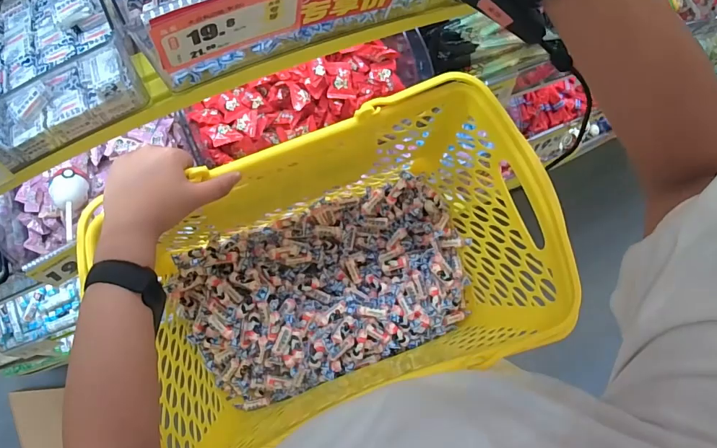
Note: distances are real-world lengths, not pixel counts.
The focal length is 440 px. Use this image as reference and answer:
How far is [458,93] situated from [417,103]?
0.051 m

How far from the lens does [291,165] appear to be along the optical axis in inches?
18.20

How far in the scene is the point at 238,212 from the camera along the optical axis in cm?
50.8

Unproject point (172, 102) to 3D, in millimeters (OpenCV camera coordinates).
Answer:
(-147, -98, 321)

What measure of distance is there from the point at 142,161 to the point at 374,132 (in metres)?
0.240

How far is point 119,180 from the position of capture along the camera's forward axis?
1.199 ft

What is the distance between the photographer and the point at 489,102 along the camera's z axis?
0.458 meters

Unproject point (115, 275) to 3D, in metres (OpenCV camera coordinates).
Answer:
(-0.200, 0.044, 0.327)

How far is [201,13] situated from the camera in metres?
0.228

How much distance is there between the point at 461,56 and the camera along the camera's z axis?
499 mm

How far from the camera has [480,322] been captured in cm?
59.1

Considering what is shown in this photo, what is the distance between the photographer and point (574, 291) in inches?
16.65

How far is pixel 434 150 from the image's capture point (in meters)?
0.601

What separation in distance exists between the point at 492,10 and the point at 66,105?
30.1 cm

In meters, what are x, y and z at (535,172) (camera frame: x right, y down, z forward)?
(0.192, -0.054, 0.450)

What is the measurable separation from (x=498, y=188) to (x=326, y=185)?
8.24 inches

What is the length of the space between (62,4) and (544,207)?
1.634 ft
